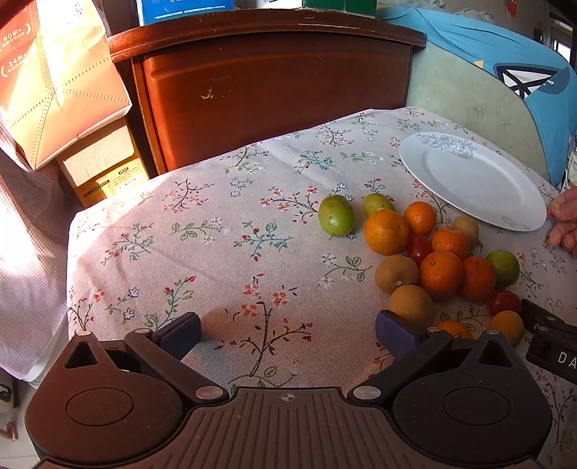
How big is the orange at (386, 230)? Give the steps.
True size: about 3.2 cm
Endpoints: (380, 254), (392, 210)
Size in pixels = sqrt((392 - 380)^2 + (254 - 210)^2) = 46 px
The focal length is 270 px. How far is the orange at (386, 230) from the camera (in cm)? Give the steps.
Distance = focal length * true size / size in pixels = 270 * 3.2 / 46 = 18.8 cm
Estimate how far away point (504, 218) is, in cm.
20.1
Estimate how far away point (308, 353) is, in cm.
14.1
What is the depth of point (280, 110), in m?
0.32
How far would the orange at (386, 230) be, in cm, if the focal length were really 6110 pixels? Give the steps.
Distance = focal length * true size / size in pixels = 6110 * 3.2 / 46 = 425.0 cm
